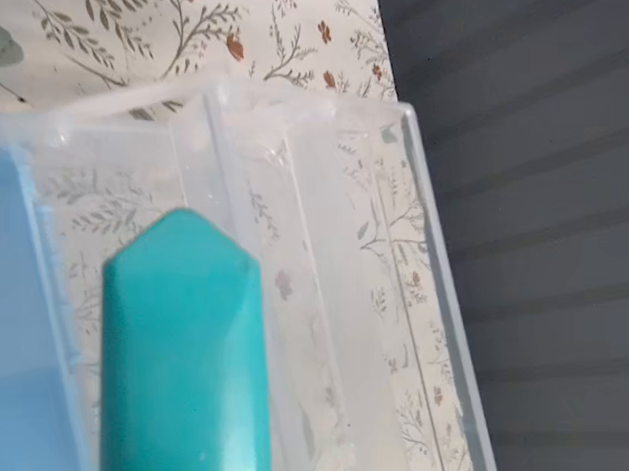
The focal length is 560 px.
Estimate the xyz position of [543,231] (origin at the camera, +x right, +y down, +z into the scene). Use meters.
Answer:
(0.193, 0.001, 0.564)

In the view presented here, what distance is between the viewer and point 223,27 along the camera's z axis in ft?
1.26

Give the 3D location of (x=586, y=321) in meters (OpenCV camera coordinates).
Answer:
(0.222, 0.073, 0.543)

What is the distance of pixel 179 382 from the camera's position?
7.8 centimetres

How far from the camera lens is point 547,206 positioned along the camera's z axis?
56.4 centimetres

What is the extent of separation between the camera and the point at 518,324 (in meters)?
0.57

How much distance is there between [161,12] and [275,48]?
4.14 inches

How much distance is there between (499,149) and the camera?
0.59m

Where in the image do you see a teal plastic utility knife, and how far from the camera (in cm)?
(183,414), 7.7 cm

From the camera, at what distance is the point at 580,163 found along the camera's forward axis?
0.55 m

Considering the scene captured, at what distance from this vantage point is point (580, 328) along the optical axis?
546 millimetres

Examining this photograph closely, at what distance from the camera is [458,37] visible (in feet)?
2.01

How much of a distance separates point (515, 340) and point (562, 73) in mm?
220
